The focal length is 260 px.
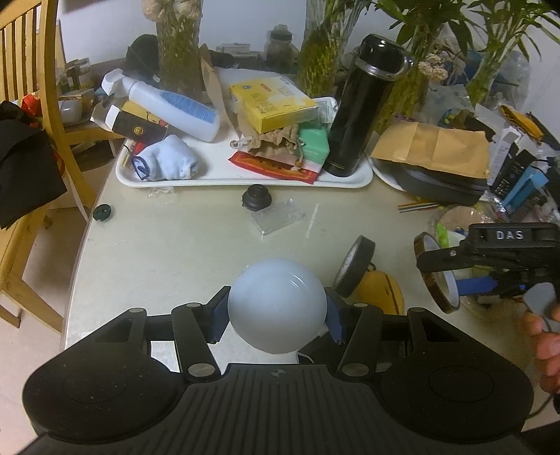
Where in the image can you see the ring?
(428,281)

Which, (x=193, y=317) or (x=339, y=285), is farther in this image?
(x=339, y=285)

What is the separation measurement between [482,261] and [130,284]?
1.142 feet

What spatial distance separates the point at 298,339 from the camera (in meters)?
0.124

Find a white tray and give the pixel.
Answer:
(244,180)

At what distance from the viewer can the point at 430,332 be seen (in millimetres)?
79

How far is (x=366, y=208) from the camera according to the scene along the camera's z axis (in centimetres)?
39.9

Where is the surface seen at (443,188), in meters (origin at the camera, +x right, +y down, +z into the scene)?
(0.279, -0.076, 0.371)

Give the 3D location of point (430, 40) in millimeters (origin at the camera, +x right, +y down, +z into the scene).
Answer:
(274, -346, 307)

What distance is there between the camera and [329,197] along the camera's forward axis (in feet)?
1.302

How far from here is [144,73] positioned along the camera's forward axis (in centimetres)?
52.1

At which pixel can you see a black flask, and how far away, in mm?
(368,104), 320 mm

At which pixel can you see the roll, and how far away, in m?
(354,265), 0.255 m

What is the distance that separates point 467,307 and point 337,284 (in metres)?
0.245

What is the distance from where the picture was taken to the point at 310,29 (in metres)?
0.338

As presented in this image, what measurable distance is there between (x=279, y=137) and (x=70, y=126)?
2.249 ft

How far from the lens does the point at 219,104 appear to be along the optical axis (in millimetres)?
368

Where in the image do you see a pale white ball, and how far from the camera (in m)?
[276, 298], 0.124 m

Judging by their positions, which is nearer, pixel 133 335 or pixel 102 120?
pixel 133 335

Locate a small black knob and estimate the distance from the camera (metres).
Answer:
[256, 197], 0.351 metres

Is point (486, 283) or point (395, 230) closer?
point (486, 283)

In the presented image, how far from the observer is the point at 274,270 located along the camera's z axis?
5.21 inches

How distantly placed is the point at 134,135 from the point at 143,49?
392 mm
